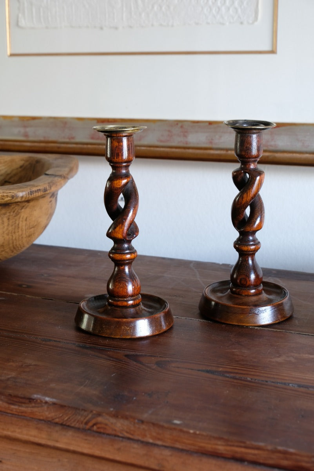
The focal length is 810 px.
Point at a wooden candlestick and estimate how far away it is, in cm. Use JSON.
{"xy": [122, 232], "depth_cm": 96.8}
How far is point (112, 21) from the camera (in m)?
1.306
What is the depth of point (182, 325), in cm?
102.4
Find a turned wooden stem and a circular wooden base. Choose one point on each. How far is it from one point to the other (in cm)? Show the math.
Turned wooden stem: pixel (122, 216), depth ≈ 97.1 cm
Circular wooden base: pixel (124, 317), depth ≈ 97.8 cm
Difference in the image plane ≈ 12.1 cm
Depth difference = 97.8 − 97.1 = 0.7 cm
Straight-line distance = √(difference in the image plane² + depth difference²) = √(12.1² + 0.7²) = 12.1 cm
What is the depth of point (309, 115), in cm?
122.3
